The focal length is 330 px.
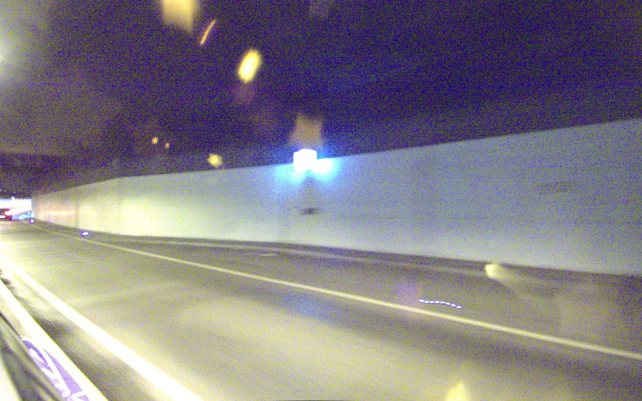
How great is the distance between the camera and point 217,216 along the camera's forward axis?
44.2 feet

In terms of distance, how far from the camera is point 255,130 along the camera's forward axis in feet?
41.6

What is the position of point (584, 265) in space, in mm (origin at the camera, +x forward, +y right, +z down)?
(6407, 5155, 1231)

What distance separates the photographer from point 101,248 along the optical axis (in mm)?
11534

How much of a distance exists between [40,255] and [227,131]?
715 cm

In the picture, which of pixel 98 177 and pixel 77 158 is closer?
pixel 98 177

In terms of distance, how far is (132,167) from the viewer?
16023 mm

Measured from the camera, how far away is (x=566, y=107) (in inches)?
262

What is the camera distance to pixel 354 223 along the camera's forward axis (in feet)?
32.7

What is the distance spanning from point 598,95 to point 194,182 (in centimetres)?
1311

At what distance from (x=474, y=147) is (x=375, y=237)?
3.46 metres

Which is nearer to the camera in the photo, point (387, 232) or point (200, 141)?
point (387, 232)

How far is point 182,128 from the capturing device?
47.6ft

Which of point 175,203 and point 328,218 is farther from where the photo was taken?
point 175,203

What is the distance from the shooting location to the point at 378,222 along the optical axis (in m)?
9.41

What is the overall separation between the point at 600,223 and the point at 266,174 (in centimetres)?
950

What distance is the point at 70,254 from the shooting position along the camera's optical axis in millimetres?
10211

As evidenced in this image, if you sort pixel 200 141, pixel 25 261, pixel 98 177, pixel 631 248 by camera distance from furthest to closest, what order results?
1. pixel 98 177
2. pixel 200 141
3. pixel 25 261
4. pixel 631 248

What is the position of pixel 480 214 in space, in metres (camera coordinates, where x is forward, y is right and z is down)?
(7.67, 3.78, 0.33)

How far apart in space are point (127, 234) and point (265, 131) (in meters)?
8.84

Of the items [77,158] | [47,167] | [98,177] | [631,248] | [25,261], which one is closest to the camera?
[631,248]

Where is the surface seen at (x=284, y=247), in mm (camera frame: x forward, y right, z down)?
(10487, -993, 1467)

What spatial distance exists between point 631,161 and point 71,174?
29.4 metres
